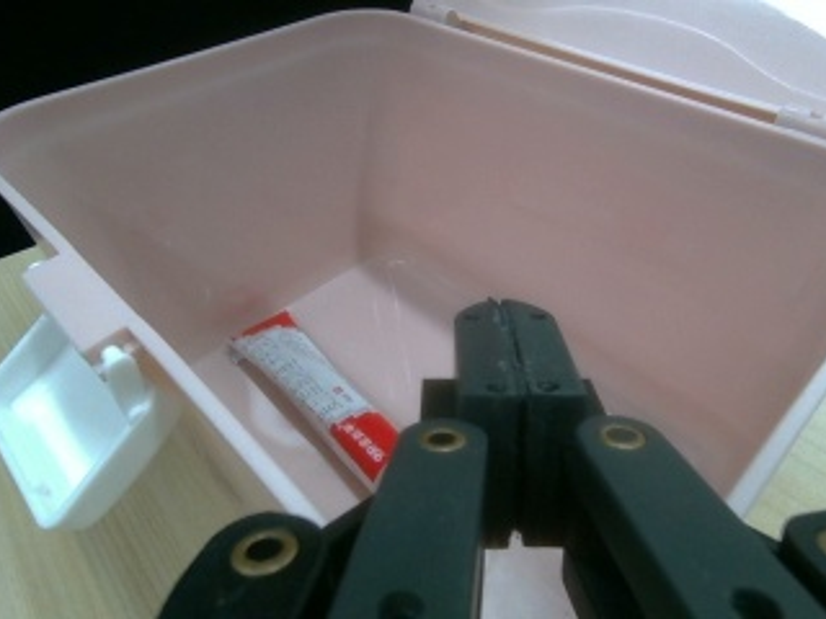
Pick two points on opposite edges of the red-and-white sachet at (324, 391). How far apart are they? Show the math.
Real span ≈ 2.2 cm
Edges: (304, 412), (343, 374)
Span in pixels = √((343 − 304)² + (412 − 374)²) = 54 px
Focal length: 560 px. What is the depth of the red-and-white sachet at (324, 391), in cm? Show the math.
Distance from the camera = focal length × real span ÷ span in pixels = 560 × 2.2 ÷ 54 = 22.8 cm
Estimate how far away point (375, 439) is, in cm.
21.7
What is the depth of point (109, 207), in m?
0.210
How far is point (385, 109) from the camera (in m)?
0.271
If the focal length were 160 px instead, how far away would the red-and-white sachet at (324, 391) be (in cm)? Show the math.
Distance from the camera = focal length × real span ÷ span in pixels = 160 × 2.2 ÷ 54 = 6.5 cm
